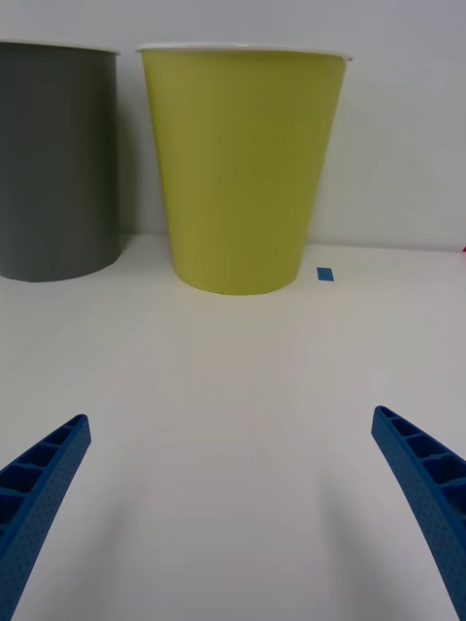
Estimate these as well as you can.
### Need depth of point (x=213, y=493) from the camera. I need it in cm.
22 cm

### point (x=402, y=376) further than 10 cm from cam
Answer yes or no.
yes

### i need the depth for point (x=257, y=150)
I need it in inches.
13 in

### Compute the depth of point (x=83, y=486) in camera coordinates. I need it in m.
0.22 m

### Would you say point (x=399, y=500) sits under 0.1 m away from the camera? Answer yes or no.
no

